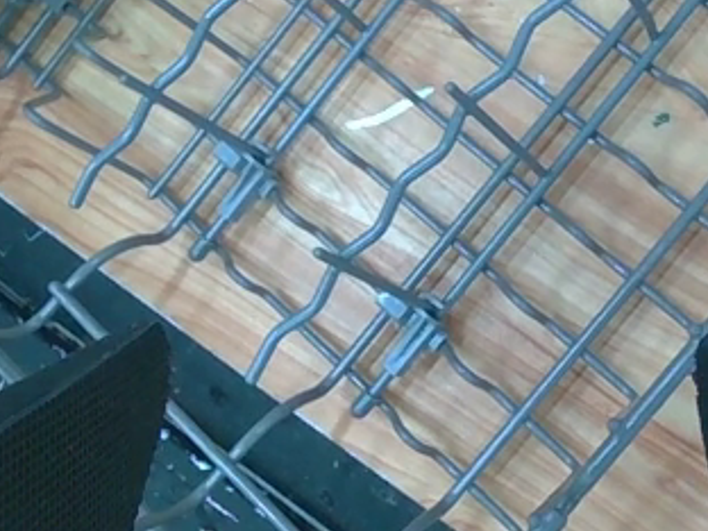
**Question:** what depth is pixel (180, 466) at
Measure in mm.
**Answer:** 372 millimeters

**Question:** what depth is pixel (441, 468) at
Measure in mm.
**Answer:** 336 millimeters

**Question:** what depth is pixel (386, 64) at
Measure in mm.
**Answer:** 352 millimeters

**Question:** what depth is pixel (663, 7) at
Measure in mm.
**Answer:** 319 millimeters

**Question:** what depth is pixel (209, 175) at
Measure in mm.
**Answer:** 368 millimeters

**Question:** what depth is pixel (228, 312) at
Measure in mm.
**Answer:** 368 millimeters

